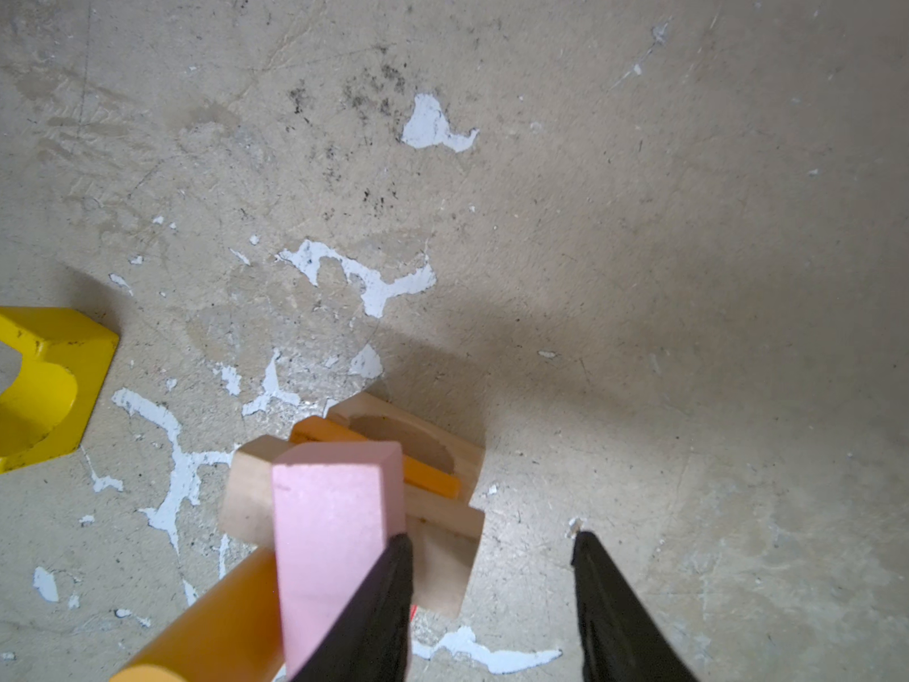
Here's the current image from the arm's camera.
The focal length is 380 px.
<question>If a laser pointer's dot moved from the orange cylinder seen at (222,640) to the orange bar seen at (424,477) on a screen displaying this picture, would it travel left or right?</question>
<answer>right</answer>
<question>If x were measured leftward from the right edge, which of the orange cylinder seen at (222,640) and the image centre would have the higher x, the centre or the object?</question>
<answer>the object</answer>
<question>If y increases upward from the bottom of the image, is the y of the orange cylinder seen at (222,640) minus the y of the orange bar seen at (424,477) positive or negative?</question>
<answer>negative</answer>
